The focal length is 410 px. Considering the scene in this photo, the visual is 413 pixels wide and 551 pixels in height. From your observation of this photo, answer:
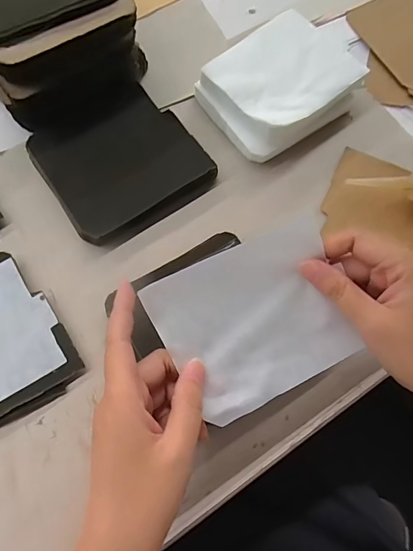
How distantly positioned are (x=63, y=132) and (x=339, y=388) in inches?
13.47

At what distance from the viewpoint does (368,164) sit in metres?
0.394

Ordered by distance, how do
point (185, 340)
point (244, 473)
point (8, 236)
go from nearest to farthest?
point (185, 340) → point (244, 473) → point (8, 236)

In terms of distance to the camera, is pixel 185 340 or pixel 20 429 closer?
pixel 185 340

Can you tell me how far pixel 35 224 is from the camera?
0.388 m

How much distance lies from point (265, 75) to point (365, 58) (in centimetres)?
13.5

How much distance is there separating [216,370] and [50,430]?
0.152m

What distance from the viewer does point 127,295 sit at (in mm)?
275

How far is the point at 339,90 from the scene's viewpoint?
1.272 feet

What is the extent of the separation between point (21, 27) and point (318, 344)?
0.342 metres

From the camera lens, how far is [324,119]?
0.400 m

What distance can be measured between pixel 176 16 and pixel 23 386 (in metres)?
0.415

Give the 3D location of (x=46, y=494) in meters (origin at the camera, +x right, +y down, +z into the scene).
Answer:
(-0.121, 0.166, 0.314)

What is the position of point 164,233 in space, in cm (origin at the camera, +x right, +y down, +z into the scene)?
(-4.0, -4.0, 39.2)

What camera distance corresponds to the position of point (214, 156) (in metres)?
0.411

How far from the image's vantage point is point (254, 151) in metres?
0.396

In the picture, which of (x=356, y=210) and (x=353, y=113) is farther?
(x=353, y=113)

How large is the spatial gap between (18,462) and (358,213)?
358 mm

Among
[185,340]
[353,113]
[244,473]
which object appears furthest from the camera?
[353,113]

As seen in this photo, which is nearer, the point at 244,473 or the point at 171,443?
the point at 171,443

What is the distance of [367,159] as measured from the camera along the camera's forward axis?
395mm

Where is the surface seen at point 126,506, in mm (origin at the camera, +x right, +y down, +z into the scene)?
(-43, 123, 221)

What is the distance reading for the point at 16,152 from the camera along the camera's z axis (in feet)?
1.354
